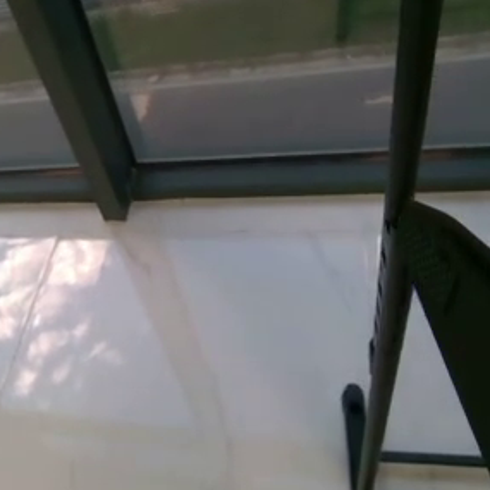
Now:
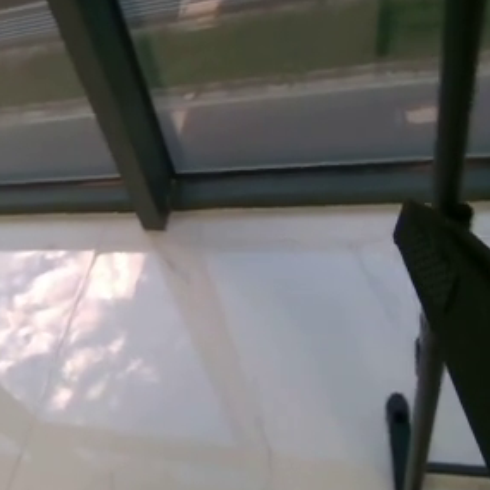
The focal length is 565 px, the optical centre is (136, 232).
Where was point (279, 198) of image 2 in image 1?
[241, 184]
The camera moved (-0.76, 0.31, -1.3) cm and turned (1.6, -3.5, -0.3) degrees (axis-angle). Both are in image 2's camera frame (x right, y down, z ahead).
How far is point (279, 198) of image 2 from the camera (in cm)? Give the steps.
In image 1: (241, 184)
Lens distortion: small
With the camera's turn undone = (241, 184) rotated by (-1.6, 3.5, 0.3) degrees = (277, 200)
Parallax in x = 277 - 279 = -2 px, too small to triangulate
Estimated depth ≈ 129.5 cm
